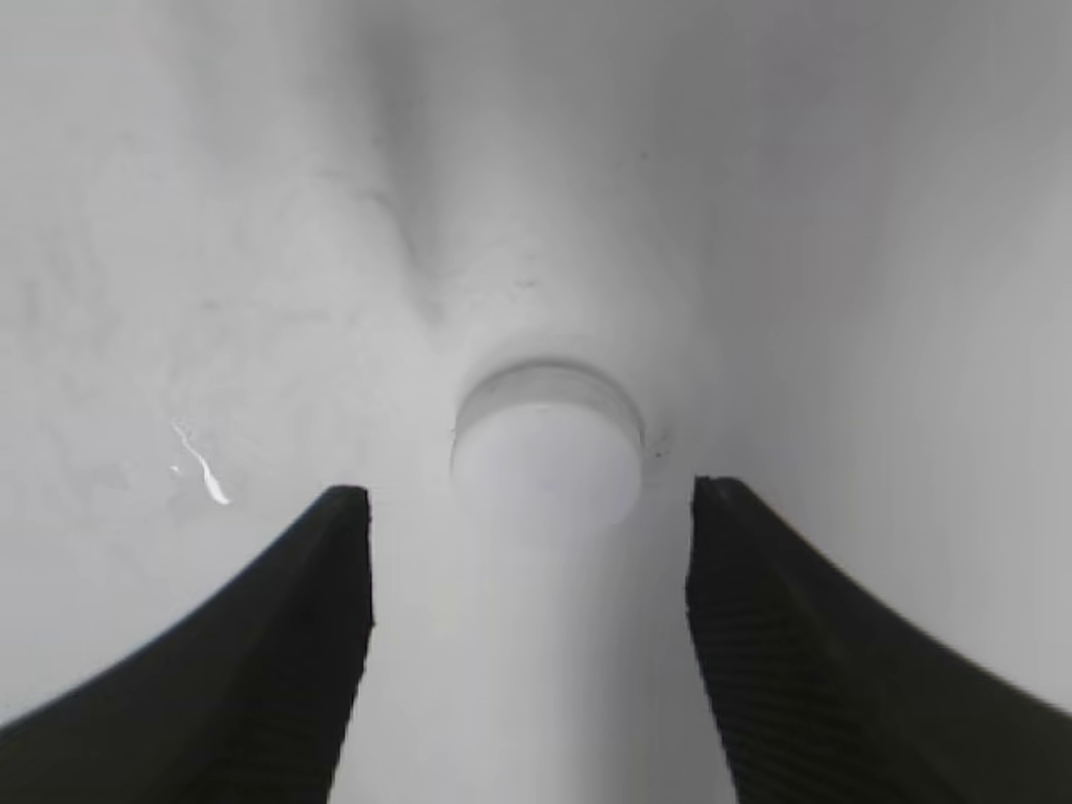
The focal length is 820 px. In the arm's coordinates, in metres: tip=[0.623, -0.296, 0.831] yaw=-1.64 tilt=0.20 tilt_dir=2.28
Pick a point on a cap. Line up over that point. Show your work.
Cap: at (548, 456)
Spot straight below the gripper: (559, 388)
Error right in the image ≈ -0.002 m
Error up in the image ≈ -0.014 m
Image right, in the arm's axes = (cos(yaw), sin(yaw)) = (cos(-1.64), sin(-1.64)) = (-0.069, -0.998)
Image up, in the arm's axes = (-sin(yaw), cos(yaw)) = (0.998, -0.069)
Move = error right × image right + error up × image up = -0.002 × (-0.069, -0.998) + (-0.014) × (0.998, -0.069) = (-0.014, 0.003) m
Goal = tip + move = (0.623, -0.296) + (-0.014, 0.003) = (0.609, -0.293) m
Length of the move = √((-0.014)² + 0.003²) = 0.014 m
Lined up already (within 0.02 m)? 0.014 < 0.02, so yes
